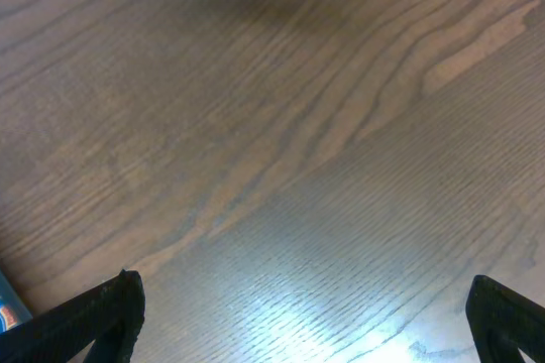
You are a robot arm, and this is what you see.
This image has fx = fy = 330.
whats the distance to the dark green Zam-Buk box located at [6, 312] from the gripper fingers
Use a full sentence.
The dark green Zam-Buk box located at [6, 312] sits 30.6 cm from the gripper's fingertips.
